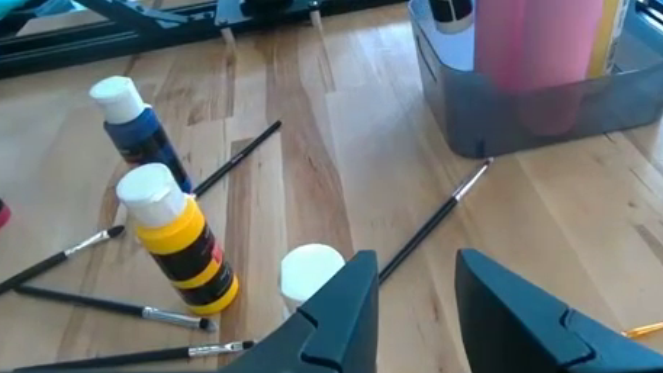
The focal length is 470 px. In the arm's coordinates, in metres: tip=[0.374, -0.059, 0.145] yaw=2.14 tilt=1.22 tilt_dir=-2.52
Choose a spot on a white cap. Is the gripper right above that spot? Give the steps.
White cap: pixel (148, 192)
Spot straight below the gripper: below the picture
Gap right in the picture ≈ -0.130 m
Gap up in the picture ≈ 0.100 m
Picture right, in the arm's axes = (cos(yaw), sin(yaw)) = (cos(2.14), sin(2.14)) = (-0.539, 0.842)
Picture up, in the arm's axes = (-sin(yaw), cos(yaw)) = (-0.842, -0.539)
Move = gap right * picture right + gap up * picture up = -0.130 * (-0.539, 0.842) + 0.100 * (-0.842, -0.539) = (-0.014, -0.163) m
Goal = tip + move = (0.374, -0.059) + (-0.014, -0.163) = (0.360, -0.222) m
Distance to move = sqrt((-0.014)^2 + (-0.163)^2) = 0.164 m
Lined up (within 0.02 m)? 0.164 >= 0.02, so no
